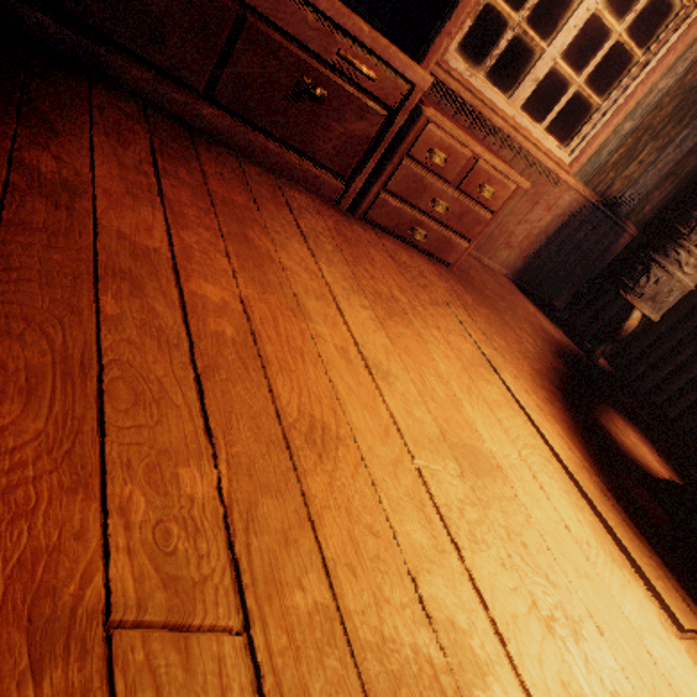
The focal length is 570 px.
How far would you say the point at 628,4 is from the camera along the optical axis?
13.2 m

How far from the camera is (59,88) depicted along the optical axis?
7.68ft

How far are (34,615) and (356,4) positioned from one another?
141 inches

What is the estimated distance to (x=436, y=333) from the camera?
9.40ft

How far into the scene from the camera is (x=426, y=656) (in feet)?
3.78

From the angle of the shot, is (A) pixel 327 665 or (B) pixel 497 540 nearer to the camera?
(A) pixel 327 665

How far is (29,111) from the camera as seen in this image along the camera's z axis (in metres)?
2.02

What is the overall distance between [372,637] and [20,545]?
691mm

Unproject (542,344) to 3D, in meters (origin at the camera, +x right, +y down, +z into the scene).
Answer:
(1.31, 0.01, 4.08)

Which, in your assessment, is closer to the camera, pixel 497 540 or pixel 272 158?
pixel 497 540

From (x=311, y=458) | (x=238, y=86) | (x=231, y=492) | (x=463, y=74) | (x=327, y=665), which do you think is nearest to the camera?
(x=327, y=665)

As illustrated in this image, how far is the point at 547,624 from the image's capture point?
1.52 meters

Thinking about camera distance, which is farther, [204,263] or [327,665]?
[204,263]

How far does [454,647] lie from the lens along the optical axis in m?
1.23

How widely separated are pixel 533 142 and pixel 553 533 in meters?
3.21

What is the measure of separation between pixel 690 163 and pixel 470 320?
115 inches

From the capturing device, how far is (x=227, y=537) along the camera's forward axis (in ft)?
3.55

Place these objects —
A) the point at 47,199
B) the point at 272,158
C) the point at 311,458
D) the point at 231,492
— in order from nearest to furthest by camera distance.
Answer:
the point at 231,492, the point at 311,458, the point at 47,199, the point at 272,158

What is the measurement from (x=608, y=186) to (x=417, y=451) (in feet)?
12.9

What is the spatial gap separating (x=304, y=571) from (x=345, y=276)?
68.7 inches

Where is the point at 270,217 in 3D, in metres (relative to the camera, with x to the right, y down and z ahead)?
(-0.36, -0.57, 2.69)

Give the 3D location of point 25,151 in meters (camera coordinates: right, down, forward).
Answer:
(-0.99, -0.59, 1.80)

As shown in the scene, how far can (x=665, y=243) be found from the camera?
443 centimetres
